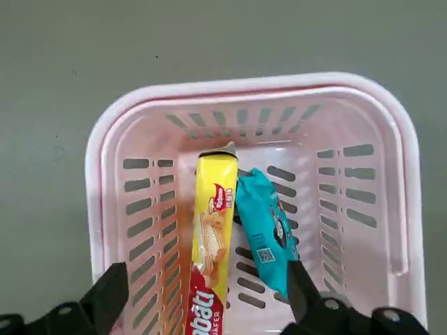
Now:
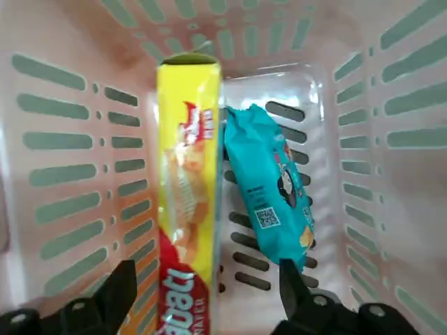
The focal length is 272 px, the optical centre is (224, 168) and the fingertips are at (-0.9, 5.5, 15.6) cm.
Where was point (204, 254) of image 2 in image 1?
[222, 282]
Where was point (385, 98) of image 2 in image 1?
[345, 185]
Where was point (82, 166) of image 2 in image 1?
[147, 220]
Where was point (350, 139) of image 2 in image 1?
[326, 201]
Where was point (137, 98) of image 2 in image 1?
[172, 161]
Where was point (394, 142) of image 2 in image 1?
[350, 215]
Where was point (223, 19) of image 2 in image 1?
[244, 127]
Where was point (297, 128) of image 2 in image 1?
[289, 186]
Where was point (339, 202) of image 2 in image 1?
[319, 243]
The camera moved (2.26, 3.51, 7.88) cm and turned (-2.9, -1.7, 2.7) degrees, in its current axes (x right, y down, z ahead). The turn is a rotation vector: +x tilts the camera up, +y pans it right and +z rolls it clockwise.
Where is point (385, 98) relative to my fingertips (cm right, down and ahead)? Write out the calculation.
Match in image 1: (345, 185)
Lens distortion: small
Corrected for the turn = (345, 185) rotated by (2.9, 1.7, -2.7) degrees = (355, 165)
Disparity in y = 165 - 98 = 67 px
Pixels from centre = 165 - 168 = -3 px
Depth = (focal length × move down - pixels from centre × move ahead) / disparity = (272 × 3.51 - (-3) × 7.88) / 67 = (954.72 - (-23.64)) / 67 = 978.36 / 67 = 14.6 cm
Right of the camera ≈ 8.7 cm
Down from the camera ≈ -3.9 cm
Offset = (right, down, depth) - fingertips = (8.7, -3.9, 14.6) - (-0.9, 5.5, 15.6) = (9.6, -9.4, -1.0) cm
Is that point where the fingertips would close? no
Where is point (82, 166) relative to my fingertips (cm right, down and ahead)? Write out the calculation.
Match in image 1: (147, 220)
Lens distortion: small
Corrected for the turn = (147, 220) rotated by (2.9, 1.7, -2.7) degrees = (158, 209)
Disparity in x = 158 - 82 = 76 px
Pixels from centre = 158 - 224 = -66 px
Depth = (focal length × move right - pixels from centre × move ahead) / disparity = (272 × 2.26 - (-66) × 7.88) / 76 = (614.72 - (-520.08)) / 76 = 1134.8 / 76 = 14.9 cm
Right of the camera = (x - centre x) × depth / focal length = (82 - 224) × 14.9 / 272 = -7.8 cm
Down from the camera = (y - centre y) × depth / focal length = (166 - 168) × 14.9 / 272 = -0.1 cm
Offset = (right, down, depth) - fingertips = (-7.8, -0.1, 14.9) - (-0.9, 5.5, 15.6) = (-6.9, -5.6, -0.7) cm
Is that point where the fingertips would close? no
